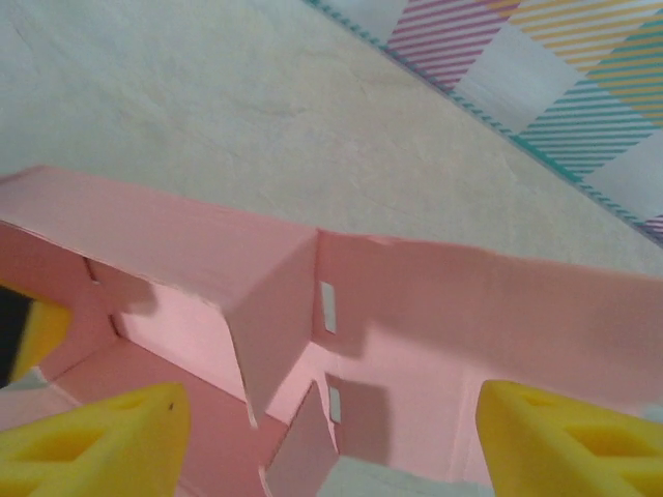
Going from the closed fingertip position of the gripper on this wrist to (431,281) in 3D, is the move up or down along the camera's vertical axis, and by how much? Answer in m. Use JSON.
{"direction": "up", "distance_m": 0.027}

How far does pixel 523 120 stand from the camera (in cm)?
42.9

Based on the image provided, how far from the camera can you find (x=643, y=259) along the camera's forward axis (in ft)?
1.376

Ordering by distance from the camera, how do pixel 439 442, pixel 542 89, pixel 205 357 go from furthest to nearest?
pixel 542 89
pixel 205 357
pixel 439 442

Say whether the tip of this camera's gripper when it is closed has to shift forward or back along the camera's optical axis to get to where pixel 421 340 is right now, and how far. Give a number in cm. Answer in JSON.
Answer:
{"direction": "forward", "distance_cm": 2.5}

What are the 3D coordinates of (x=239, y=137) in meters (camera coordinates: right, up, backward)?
(-0.071, 0.092, -0.332)

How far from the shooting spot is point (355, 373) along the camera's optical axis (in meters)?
0.134

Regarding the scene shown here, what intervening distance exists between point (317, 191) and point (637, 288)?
263mm

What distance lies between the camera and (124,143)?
302 millimetres

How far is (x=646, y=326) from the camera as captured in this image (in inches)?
3.67

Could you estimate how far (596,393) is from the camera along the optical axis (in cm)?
10.6

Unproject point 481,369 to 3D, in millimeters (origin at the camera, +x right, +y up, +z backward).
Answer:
(44, -34, -116)

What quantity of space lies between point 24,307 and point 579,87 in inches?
17.91

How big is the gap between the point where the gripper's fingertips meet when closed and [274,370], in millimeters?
28

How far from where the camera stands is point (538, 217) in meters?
0.397

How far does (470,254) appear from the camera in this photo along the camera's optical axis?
9.9 centimetres

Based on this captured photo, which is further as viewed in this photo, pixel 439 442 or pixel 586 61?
pixel 586 61

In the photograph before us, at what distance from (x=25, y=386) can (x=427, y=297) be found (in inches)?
9.37

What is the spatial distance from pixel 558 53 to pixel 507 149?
0.311 ft

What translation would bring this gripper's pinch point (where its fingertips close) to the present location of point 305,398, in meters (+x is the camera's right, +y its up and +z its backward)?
(-0.008, -0.013, -0.039)

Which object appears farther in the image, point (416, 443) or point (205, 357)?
point (205, 357)

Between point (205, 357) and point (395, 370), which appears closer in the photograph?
point (395, 370)

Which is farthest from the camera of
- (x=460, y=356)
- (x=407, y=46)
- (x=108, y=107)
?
(x=407, y=46)

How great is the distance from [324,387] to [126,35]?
341mm

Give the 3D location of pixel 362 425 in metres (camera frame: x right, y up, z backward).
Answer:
(0.013, -0.064, -0.147)

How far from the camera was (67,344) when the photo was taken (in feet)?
0.646

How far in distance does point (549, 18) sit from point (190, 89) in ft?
1.028
